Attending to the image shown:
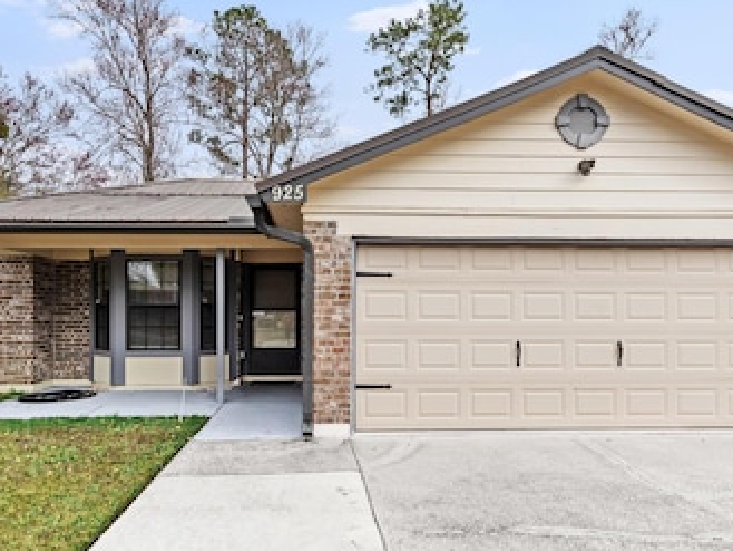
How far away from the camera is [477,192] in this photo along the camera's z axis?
23.5 ft

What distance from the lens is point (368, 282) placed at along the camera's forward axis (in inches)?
278

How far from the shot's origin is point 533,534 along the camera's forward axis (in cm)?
401

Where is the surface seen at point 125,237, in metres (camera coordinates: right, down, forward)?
(-3.44, -0.53, 9.28)

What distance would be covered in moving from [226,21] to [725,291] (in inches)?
724

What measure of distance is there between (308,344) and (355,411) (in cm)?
88

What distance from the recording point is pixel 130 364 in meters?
10.3

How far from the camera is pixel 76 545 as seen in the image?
3718mm

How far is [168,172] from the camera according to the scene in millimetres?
21578

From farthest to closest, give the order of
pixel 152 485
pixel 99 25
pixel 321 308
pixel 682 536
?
1. pixel 99 25
2. pixel 321 308
3. pixel 152 485
4. pixel 682 536

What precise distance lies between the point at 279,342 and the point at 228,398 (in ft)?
6.36

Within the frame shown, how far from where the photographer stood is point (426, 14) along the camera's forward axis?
72.2 ft

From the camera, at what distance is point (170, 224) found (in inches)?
355

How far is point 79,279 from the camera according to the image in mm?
10576

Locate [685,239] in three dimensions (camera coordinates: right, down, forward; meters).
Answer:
(3.43, -0.37, 7.30)

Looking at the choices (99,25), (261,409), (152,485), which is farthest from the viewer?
(99,25)

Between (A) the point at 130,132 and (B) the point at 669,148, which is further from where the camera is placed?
(A) the point at 130,132

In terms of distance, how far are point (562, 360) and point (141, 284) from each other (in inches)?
257

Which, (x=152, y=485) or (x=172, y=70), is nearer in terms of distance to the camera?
(x=152, y=485)

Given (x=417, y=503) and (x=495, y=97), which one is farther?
(x=495, y=97)

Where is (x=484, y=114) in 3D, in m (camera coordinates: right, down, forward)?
(1.20, -1.63, 6.93)

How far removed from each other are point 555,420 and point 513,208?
235 cm

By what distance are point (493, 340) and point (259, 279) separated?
5.18 meters
